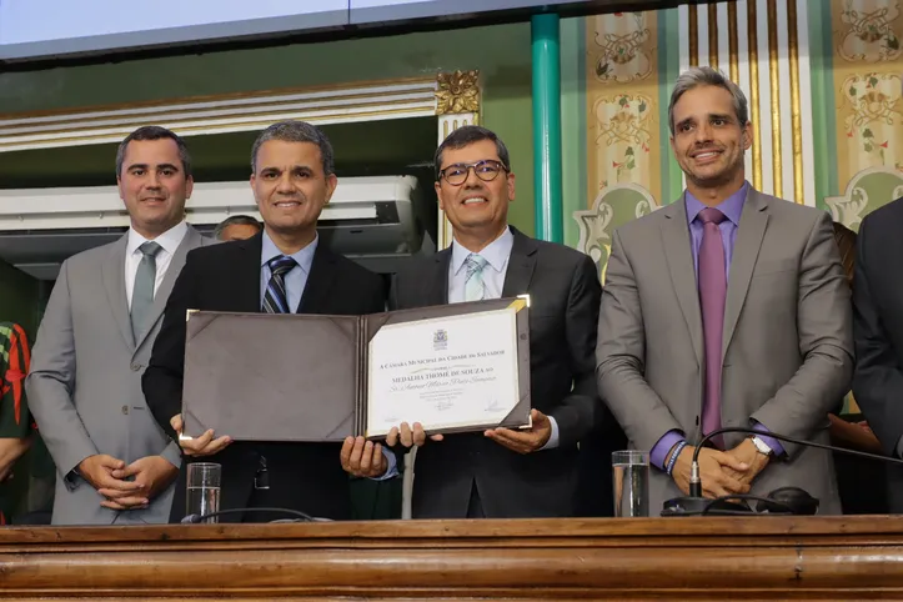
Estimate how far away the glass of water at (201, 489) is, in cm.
195.3
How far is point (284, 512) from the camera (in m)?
1.740
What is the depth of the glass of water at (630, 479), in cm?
180.8
